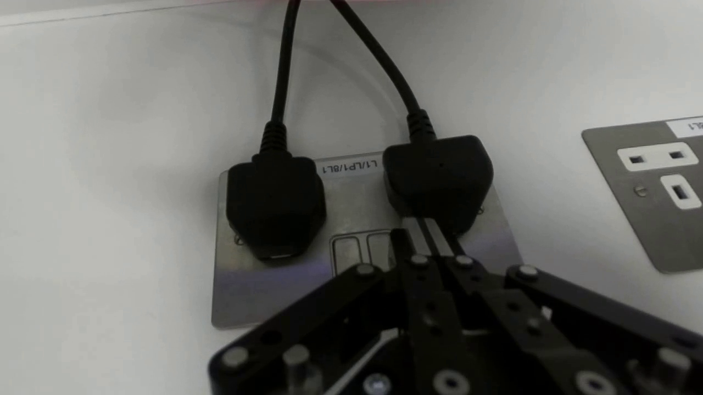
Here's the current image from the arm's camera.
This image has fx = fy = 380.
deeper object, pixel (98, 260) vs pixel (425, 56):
pixel (425, 56)
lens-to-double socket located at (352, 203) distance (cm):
19.8
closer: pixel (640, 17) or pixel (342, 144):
pixel (342, 144)
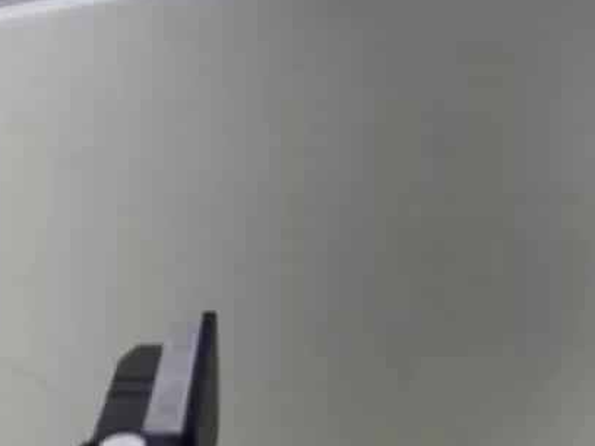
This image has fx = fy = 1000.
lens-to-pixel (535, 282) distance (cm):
41.0
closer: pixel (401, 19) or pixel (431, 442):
pixel (401, 19)
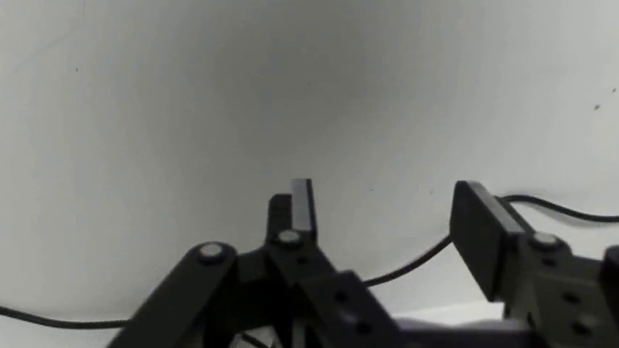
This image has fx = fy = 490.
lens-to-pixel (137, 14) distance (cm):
32.1
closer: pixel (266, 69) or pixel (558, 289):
pixel (558, 289)
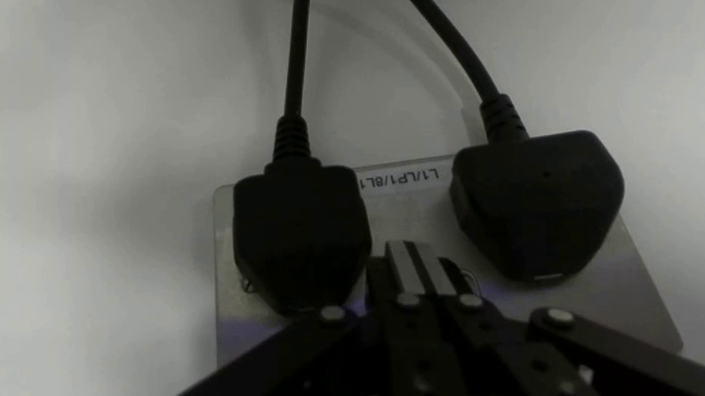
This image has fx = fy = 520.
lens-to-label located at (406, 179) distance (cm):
20.6
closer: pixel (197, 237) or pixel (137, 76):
pixel (197, 237)
